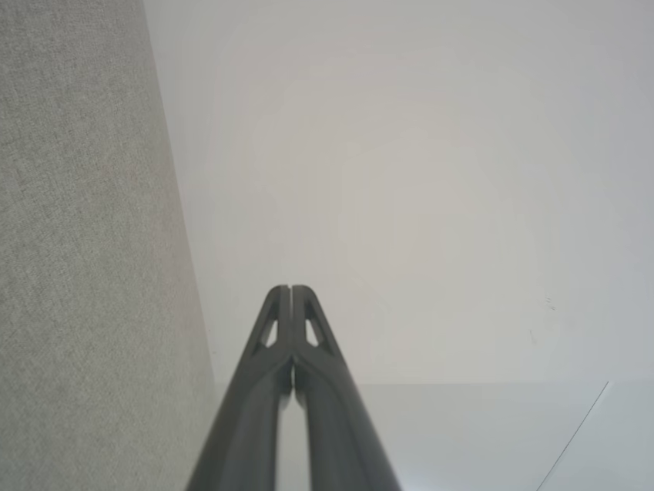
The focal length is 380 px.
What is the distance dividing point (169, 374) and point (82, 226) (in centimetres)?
16.3

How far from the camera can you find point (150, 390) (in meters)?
0.271

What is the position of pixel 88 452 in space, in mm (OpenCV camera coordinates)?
(-135, 118, 198)

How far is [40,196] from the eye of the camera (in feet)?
0.526

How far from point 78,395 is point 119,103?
18.0cm

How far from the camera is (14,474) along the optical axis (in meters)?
0.148

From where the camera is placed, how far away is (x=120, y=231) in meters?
0.228

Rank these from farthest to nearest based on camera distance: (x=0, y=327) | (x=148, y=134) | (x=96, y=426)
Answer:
(x=148, y=134) > (x=96, y=426) > (x=0, y=327)

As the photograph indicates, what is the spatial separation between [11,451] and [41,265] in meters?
0.082

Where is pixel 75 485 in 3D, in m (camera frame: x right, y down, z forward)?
(-0.135, 0.130, 0.188)

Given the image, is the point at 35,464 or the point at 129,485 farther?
the point at 129,485

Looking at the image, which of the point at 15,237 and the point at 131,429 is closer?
the point at 15,237

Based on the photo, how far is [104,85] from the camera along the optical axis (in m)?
0.211

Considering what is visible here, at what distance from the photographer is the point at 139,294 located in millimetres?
252

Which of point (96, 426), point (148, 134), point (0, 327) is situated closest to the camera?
point (0, 327)

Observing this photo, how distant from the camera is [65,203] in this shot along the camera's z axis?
0.580 ft

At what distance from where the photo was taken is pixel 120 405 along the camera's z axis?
0.229 metres

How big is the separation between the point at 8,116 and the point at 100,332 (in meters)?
0.125

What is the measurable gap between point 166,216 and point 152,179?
3.5 centimetres

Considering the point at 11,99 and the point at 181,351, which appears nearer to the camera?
the point at 11,99

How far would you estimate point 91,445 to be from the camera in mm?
200

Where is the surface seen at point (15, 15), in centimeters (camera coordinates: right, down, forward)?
(-13.7, -10.1, 14.2)
